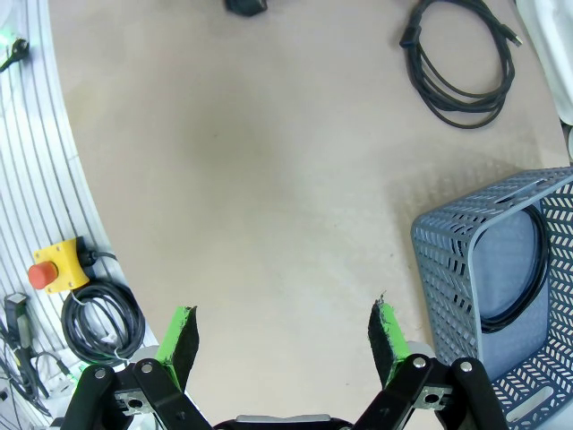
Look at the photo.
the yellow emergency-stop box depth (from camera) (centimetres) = 38.8
